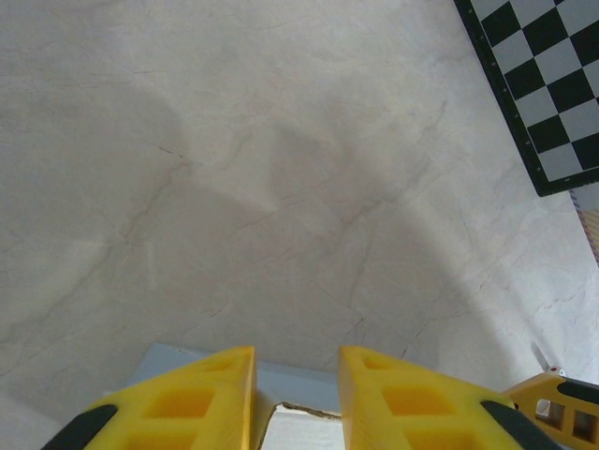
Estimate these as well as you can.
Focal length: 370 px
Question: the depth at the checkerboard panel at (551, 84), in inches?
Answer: ~18.2 inches.

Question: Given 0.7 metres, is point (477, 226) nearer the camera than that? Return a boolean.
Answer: True

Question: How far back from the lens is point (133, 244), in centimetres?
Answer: ~22.6 centimetres.

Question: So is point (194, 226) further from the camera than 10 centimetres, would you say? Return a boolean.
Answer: True

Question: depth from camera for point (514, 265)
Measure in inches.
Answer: ~17.4 inches.

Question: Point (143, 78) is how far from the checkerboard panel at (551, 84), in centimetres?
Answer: ~48.7 centimetres.

